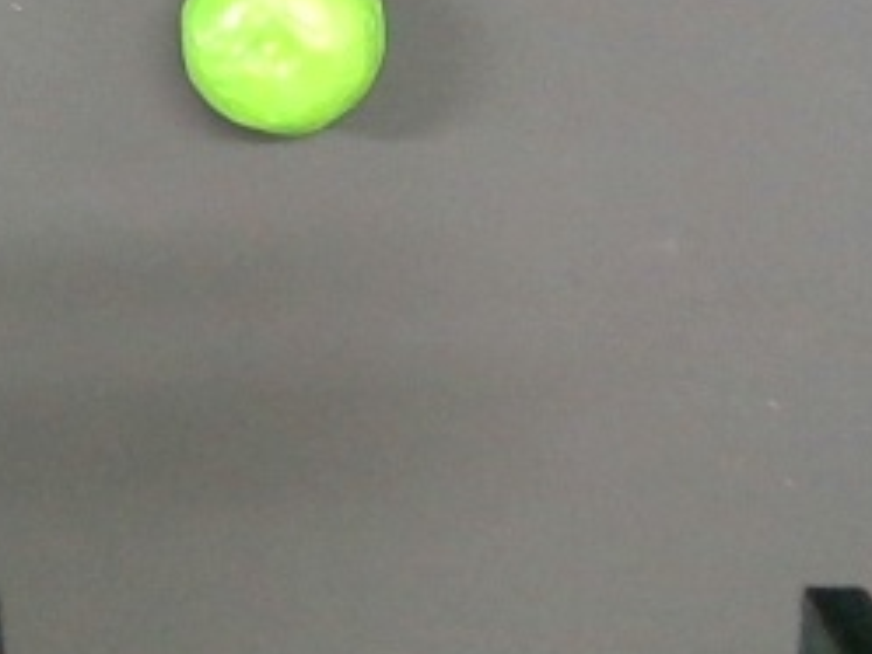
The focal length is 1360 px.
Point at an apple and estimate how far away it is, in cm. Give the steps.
Location: (278, 36)
Edges: (180, 36), (386, 36)
Size in pixels = 386 − 180 = 206 px
Physical size ≈ 7.7 cm
Depth = focal length × physical size / size in pixels = 1360 × 7.7 / 206 = 50.8 cm
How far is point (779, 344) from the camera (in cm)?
59.2
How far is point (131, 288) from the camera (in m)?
0.587
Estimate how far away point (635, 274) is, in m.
0.585
